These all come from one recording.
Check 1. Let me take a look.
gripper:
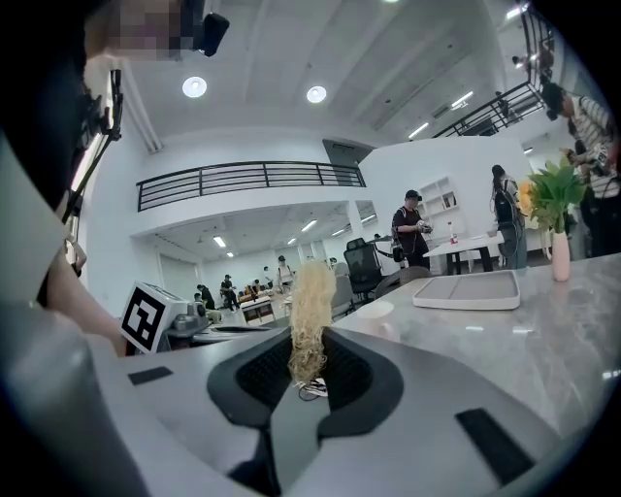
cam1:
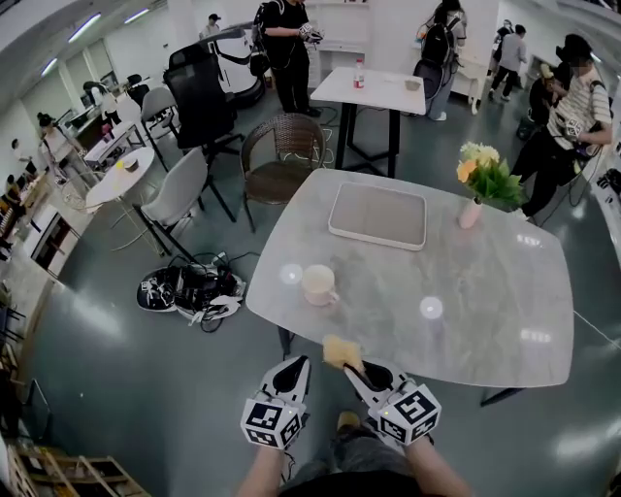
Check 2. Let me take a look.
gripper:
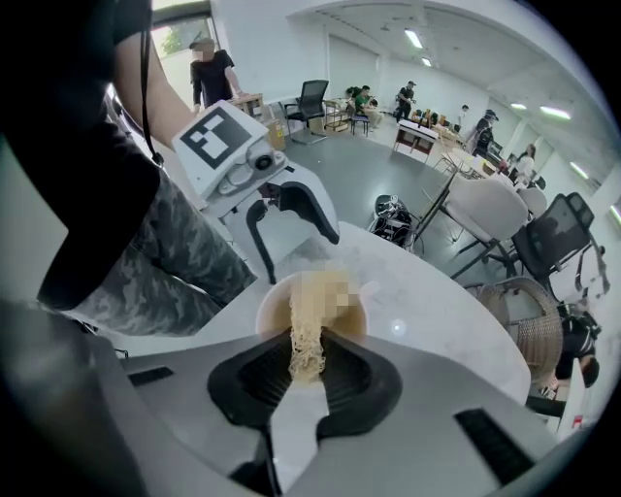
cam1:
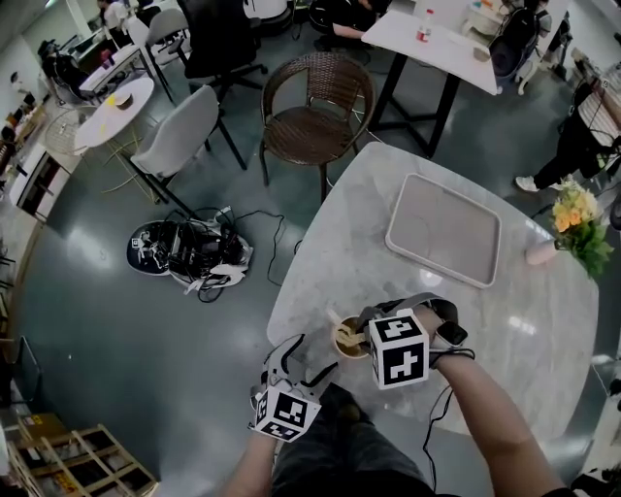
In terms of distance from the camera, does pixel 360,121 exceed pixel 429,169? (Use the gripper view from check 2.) Yep
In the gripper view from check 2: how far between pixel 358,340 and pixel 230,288 18.0 inches
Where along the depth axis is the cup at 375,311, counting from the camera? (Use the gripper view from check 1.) 10.9 inches
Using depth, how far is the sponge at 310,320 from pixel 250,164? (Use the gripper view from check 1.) 152.4 inches
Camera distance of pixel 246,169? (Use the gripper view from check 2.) 5.0 inches
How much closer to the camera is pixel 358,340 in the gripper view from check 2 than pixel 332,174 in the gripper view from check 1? 150.1 inches
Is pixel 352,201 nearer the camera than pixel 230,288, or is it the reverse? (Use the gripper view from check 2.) Pixel 230,288
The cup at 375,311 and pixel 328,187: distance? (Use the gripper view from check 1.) 147.8 inches
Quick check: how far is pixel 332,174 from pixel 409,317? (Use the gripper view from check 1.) 170.5 inches
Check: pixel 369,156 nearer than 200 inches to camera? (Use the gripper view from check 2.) Yep
